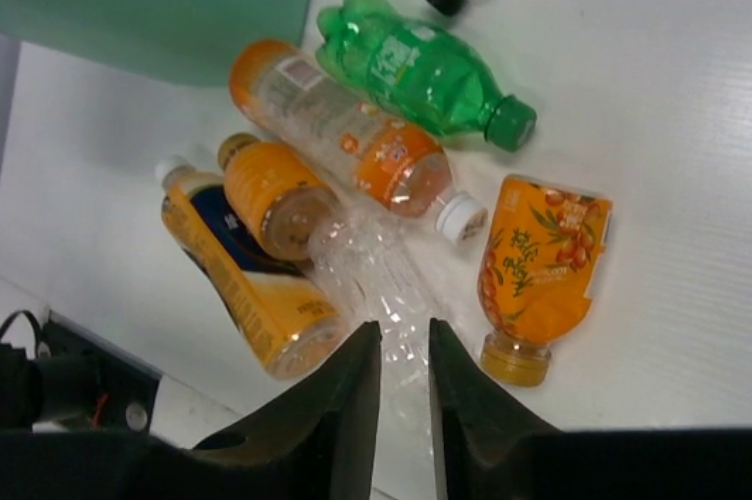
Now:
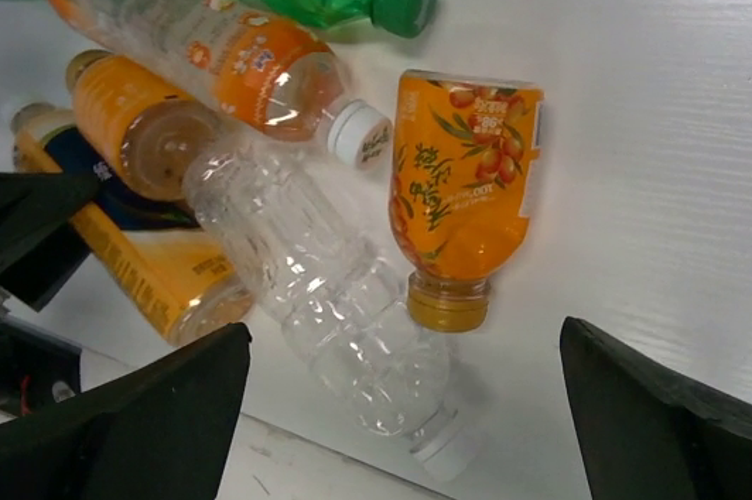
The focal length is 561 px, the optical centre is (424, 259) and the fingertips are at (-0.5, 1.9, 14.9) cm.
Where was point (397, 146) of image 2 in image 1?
[495, 229]
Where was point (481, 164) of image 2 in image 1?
[561, 250]
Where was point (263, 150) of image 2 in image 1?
[374, 223]
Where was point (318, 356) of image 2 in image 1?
[398, 394]
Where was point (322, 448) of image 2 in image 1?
[375, 490]
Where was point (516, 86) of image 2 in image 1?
[595, 196]
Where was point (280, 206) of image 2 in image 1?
[386, 266]
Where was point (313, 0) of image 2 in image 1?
[439, 115]
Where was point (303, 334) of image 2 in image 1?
[391, 372]
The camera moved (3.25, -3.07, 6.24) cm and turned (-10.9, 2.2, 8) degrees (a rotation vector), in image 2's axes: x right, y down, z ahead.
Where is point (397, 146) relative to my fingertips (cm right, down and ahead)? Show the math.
In image 1: (495, 229)
Lens distortion: small
Without the rotation = (495, 229) rotated by (10.9, -2.2, -8) degrees = (462, 112)
Shift in x = 462 - 397 = 65 px
Pixels from centre = 462 - 424 = 38 px
Depth = (focal length × move right - pixels from centre × move ahead) / shift = (561 × 3.25 - 38 × 6.24) / 65 = (1823.25 - 237.12) / 65 = 1586.13 / 65 = 24.4 cm
Right of the camera = (x - centre x) × depth / focal length = (397 - 424) × 24.4 / 561 = -1.2 cm
Down from the camera = (y - centre y) × depth / focal length = (146 - 259) × 24.4 / 561 = -4.9 cm
Offset = (right, down, depth) - fingertips = (-1.2, -4.9, 24.4) - (-0.5, 1.9, 14.9) = (-0.7, -6.8, 9.5) cm
Is that point where the fingertips would close? no
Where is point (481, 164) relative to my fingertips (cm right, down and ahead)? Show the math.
In image 1: (561, 250)
Lens distortion: small
Without the rotation = (561, 250) rotated by (10.9, -2.2, -8) degrees = (531, 124)
Shift in x = 531 - 481 = 50 px
Pixels from centre = 531 - 424 = 107 px
Depth = (focal length × move right - pixels from centre × move ahead) / shift = (561 × 3.25 - 107 × 6.24) / 50 = (1823.25 - 667.68) / 50 = 1155.57 / 50 = 23.1 cm
Right of the camera = (x - centre x) × depth / focal length = (481 - 424) × 23.1 / 561 = 2.3 cm
Down from the camera = (y - centre y) × depth / focal length = (164 - 259) × 23.1 / 561 = -3.9 cm
Offset = (right, down, depth) - fingertips = (2.3, -3.9, 23.1) - (-0.5, 1.9, 14.9) = (2.8, -5.8, 8.2) cm
Is that point where the fingertips would close? no
